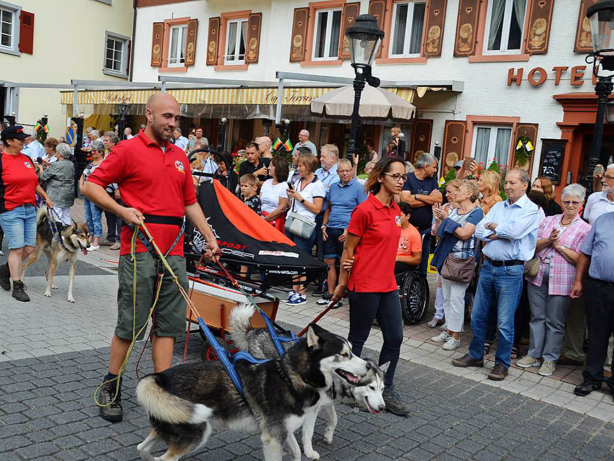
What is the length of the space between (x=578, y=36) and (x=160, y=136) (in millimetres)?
12492

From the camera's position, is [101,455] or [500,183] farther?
[500,183]

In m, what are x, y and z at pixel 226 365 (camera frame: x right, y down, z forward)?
(-0.52, 0.86, 3.96)

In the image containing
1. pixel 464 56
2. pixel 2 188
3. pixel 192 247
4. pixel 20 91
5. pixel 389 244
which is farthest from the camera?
pixel 20 91

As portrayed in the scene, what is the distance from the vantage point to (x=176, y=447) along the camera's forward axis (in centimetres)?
368

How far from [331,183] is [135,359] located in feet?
15.3

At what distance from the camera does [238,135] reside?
23062 mm

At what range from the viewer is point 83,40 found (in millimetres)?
28234

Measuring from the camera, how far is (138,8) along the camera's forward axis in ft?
88.6

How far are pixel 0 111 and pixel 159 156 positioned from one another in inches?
1022

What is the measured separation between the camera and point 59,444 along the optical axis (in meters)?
4.14

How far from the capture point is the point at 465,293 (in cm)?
803

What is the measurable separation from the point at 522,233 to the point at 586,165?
31.7 ft

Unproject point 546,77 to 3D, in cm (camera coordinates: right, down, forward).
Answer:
(565, -361, 1461)

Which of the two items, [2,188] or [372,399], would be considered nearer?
[372,399]

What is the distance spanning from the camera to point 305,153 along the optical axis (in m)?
9.27

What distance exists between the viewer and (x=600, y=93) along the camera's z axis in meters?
8.11

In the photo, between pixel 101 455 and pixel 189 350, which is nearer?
pixel 101 455

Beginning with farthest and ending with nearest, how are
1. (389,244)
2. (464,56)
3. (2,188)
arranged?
(464,56) > (2,188) > (389,244)

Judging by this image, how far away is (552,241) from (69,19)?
2655 centimetres

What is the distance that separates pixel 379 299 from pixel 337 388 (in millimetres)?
1131

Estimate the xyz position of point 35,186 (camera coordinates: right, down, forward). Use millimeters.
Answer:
(-3592, -574, 8188)

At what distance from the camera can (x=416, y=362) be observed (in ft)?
22.3
